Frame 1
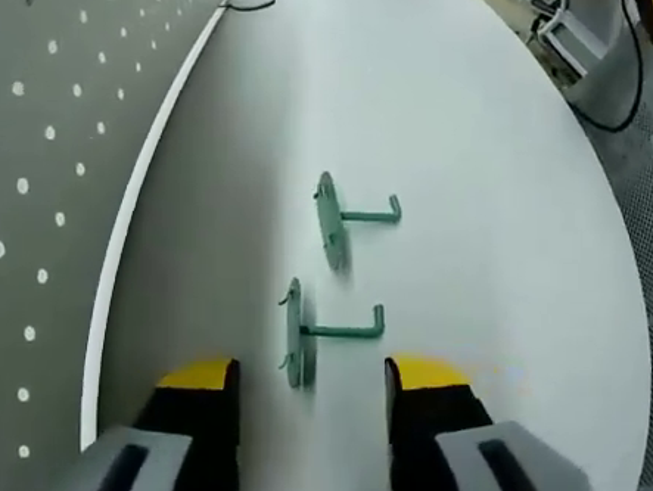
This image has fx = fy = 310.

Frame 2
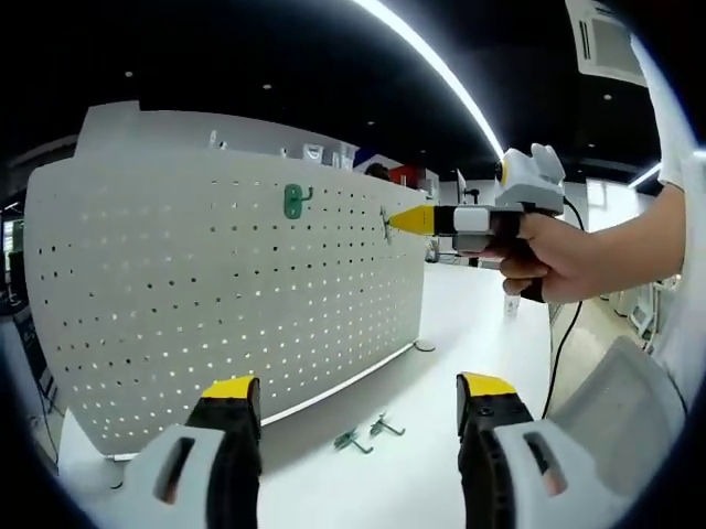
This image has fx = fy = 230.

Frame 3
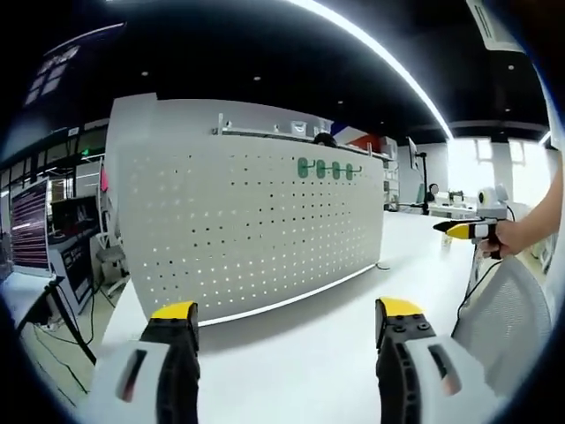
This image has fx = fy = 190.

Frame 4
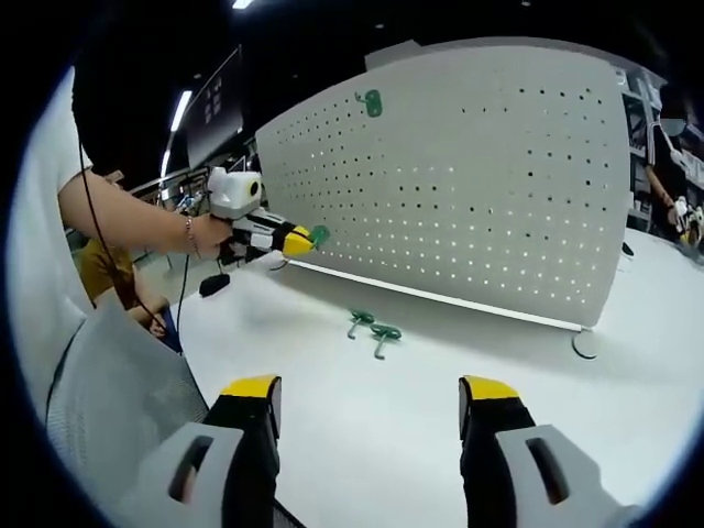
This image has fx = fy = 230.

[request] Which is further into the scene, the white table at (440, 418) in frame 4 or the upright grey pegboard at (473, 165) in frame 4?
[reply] The upright grey pegboard
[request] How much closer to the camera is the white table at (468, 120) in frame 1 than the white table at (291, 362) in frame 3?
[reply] 4.5 cm
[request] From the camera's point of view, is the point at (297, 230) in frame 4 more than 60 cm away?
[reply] No
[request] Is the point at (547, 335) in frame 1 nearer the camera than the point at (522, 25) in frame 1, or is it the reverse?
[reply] The point at (547, 335) in frame 1
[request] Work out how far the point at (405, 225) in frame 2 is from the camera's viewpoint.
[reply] 22.0 cm
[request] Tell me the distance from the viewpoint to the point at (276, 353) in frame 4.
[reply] 30.5 cm
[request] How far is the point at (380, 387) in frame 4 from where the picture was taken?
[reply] 23.7 cm
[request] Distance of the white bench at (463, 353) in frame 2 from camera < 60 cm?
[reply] Yes
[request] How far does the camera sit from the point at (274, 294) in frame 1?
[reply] 14.1 cm
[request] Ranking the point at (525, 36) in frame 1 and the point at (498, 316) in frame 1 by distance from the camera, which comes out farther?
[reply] The point at (525, 36) in frame 1
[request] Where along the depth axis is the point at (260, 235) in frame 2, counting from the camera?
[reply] 25.5 cm
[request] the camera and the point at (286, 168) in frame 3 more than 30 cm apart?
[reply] Yes
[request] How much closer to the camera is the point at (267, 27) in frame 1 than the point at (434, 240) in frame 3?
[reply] 55.4 cm
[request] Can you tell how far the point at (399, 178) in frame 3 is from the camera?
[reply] 452.1 cm
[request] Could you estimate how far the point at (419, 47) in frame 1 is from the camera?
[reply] 22.9 cm
